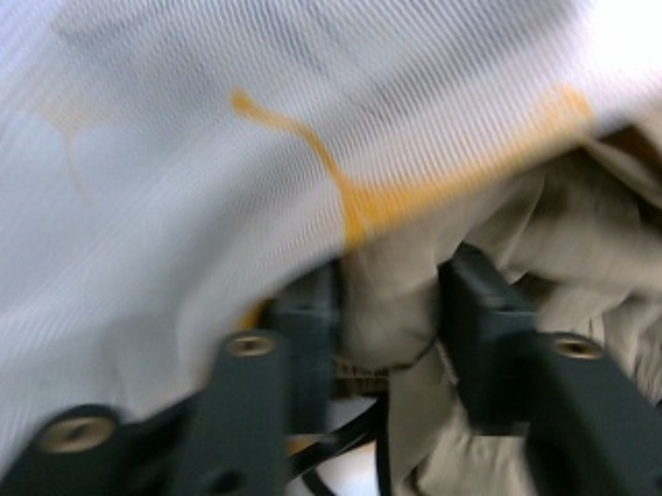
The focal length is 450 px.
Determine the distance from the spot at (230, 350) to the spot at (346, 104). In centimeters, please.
~5.1 cm
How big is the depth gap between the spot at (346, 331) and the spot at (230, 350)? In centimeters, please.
~2.5 cm
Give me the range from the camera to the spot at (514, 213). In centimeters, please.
~10.5 cm
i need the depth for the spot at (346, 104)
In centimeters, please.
~8.7 cm
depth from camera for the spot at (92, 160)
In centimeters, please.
~11.4 cm
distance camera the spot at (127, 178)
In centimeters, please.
~11.4 cm
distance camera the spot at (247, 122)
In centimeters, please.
~9.6 cm
